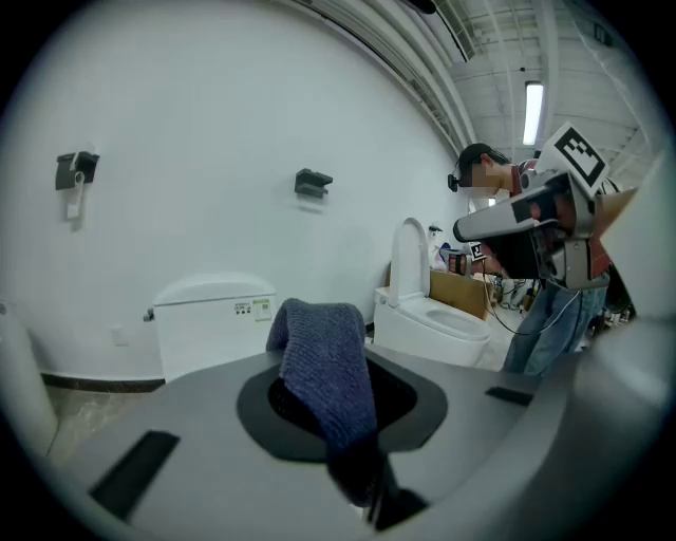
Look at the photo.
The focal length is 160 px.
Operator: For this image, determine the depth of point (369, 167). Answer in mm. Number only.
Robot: 1021
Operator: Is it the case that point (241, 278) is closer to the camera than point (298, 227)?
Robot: yes
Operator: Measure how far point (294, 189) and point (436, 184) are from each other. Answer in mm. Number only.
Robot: 2016
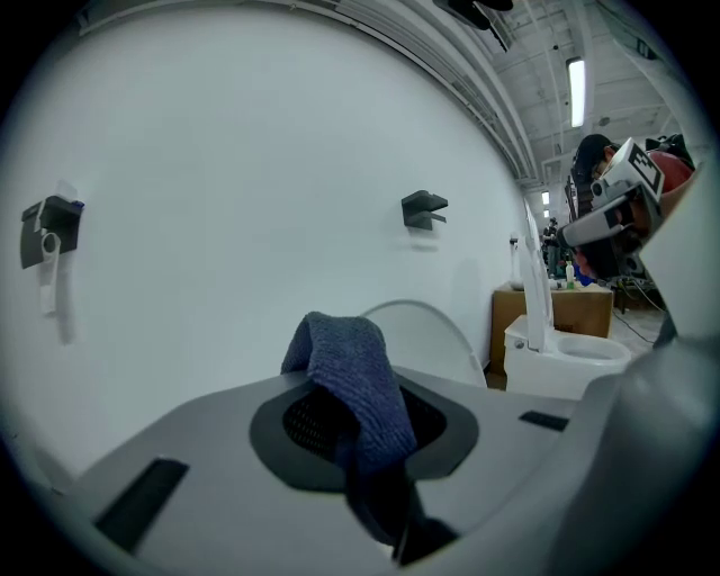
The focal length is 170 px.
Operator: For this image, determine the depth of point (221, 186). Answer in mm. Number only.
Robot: 277
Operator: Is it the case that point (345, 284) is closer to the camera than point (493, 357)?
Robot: yes
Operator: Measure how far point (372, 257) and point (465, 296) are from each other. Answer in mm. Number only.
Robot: 616
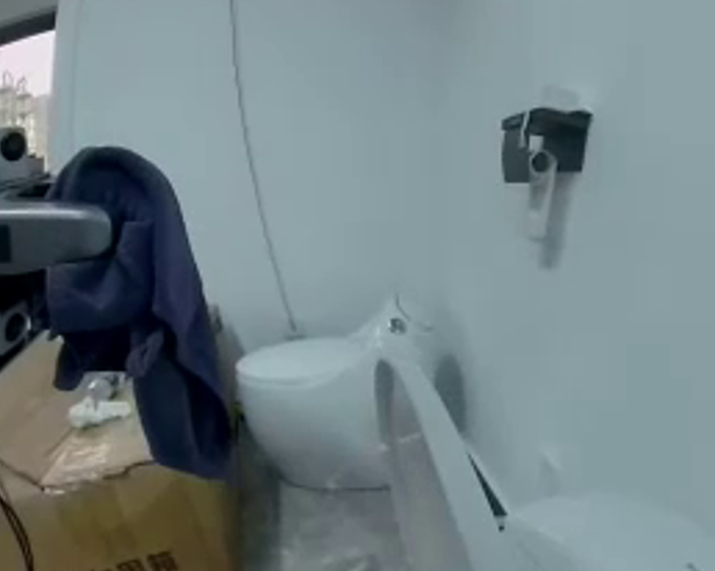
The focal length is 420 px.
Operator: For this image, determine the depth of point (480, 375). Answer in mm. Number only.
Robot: 1242
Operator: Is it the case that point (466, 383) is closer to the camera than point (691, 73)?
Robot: no
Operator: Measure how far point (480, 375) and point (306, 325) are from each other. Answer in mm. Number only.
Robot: 864
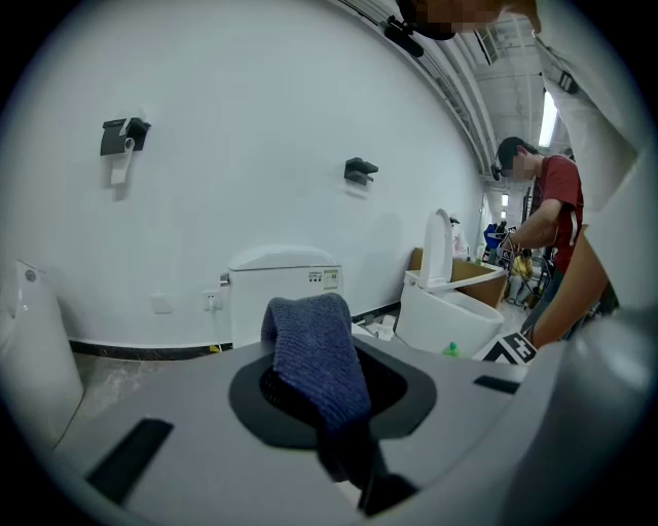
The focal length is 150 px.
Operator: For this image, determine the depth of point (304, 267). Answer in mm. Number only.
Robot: 487
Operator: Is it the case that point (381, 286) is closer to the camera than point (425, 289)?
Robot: no
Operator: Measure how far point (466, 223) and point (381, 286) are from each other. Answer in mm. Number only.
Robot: 2478
